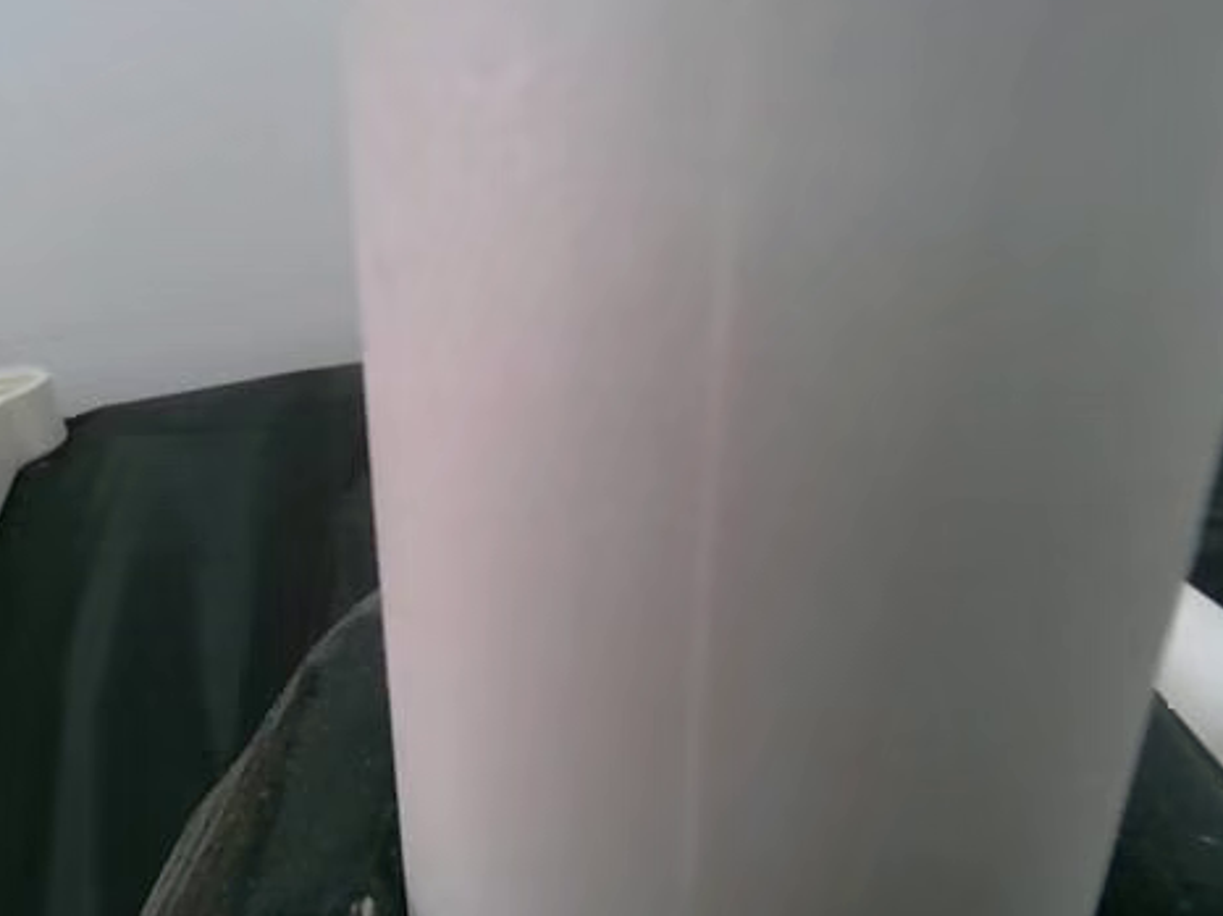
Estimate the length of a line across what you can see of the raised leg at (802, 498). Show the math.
Real size ≈ 4.6 cm
Edges: (373, 498), (1205, 498)
Apparent size = 1205 − 373 = 832 px
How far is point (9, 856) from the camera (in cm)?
23.7
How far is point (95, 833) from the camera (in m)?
0.241
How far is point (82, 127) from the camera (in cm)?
55.8
